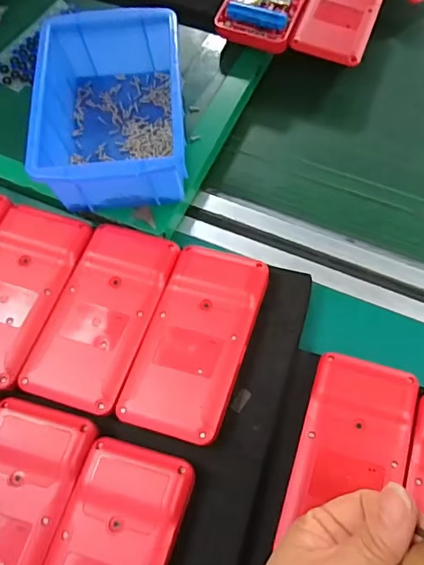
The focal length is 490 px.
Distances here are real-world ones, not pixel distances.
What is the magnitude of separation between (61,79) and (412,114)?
293 millimetres

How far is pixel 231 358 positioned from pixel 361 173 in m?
0.198

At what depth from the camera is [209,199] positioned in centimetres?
38.7

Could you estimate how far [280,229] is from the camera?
0.367 m

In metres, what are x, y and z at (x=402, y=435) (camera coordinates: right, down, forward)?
(0.111, 0.089, 0.271)

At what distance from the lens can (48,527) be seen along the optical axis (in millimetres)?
277

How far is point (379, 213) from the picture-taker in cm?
36.8

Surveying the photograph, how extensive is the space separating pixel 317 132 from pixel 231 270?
0.170 metres

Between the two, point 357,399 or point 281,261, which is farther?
point 281,261

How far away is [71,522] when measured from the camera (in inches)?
10.85

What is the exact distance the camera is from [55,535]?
274 millimetres

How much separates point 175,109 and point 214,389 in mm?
184

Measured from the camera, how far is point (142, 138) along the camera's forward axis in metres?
0.379

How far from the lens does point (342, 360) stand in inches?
11.41

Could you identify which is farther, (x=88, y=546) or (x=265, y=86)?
(x=265, y=86)

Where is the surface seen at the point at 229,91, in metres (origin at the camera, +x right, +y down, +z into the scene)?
(0.016, -0.157, 0.403)

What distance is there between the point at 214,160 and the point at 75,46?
0.438ft

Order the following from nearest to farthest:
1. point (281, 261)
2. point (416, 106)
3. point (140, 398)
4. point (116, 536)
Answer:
point (116, 536) → point (140, 398) → point (281, 261) → point (416, 106)

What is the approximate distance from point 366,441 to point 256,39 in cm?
32.3

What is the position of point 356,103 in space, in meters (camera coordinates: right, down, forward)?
(0.128, -0.157, 0.414)

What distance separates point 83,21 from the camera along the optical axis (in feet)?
1.233

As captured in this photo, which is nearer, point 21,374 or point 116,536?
point 116,536

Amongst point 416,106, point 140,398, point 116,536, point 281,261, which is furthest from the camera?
point 416,106
